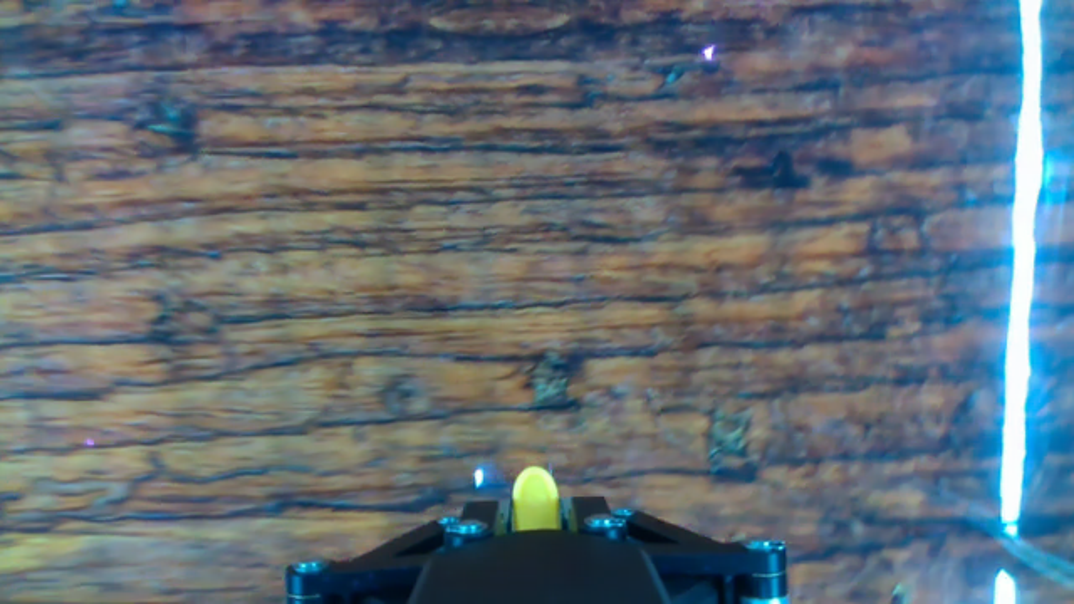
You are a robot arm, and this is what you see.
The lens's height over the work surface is 302 mm.
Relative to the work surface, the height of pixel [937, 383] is 0 mm.
